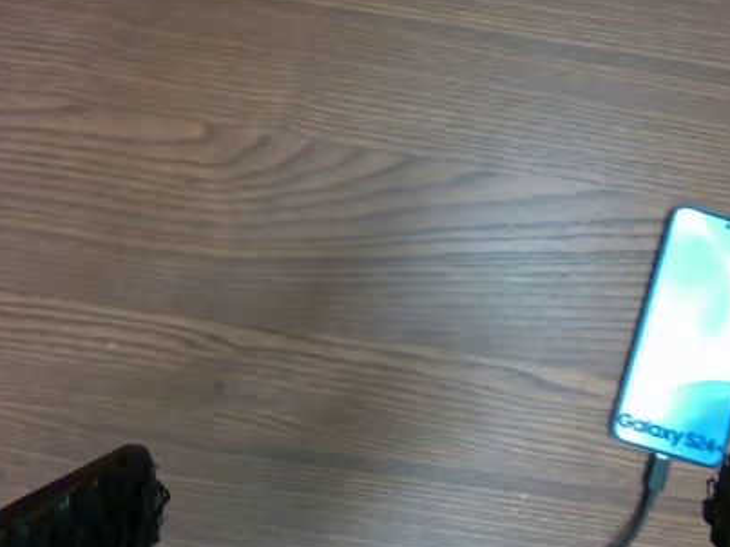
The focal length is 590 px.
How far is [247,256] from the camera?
1.256 feet

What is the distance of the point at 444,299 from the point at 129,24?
0.874 ft

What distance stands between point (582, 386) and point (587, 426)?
0.026 m

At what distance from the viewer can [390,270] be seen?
1.231 ft

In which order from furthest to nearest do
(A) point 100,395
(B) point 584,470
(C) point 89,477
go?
(A) point 100,395 > (B) point 584,470 > (C) point 89,477

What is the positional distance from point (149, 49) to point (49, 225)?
0.415 feet

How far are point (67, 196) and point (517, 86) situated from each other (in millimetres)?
292

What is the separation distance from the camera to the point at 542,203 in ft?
1.212

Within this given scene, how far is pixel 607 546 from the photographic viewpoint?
0.356 m

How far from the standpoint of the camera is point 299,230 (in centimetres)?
38.1

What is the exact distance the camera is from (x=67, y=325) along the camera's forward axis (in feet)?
1.279

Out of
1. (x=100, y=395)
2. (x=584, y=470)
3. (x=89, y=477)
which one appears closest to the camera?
(x=89, y=477)

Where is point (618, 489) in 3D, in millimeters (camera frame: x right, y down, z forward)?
(162, 139, 357)

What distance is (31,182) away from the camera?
396 mm

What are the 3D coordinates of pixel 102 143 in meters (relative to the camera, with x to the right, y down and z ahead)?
(-0.162, -0.081, 0.394)

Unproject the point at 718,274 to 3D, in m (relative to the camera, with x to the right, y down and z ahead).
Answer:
(0.226, 0.001, 0.349)

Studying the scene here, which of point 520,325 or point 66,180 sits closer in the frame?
point 520,325

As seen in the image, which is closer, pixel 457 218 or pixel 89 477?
pixel 89 477

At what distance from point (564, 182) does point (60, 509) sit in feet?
1.137

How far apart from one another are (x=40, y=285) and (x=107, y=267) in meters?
0.042

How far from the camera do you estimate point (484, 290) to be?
0.370 meters

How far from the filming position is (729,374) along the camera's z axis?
34.6 cm
